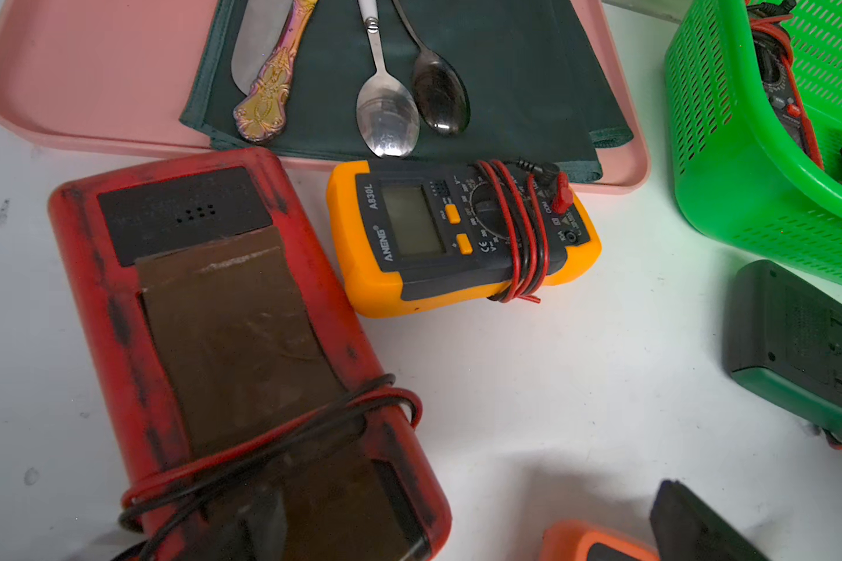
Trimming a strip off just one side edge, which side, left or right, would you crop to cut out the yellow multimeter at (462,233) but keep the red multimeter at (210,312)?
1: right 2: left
1
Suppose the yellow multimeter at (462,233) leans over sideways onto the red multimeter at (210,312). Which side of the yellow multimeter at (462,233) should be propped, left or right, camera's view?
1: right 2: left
2
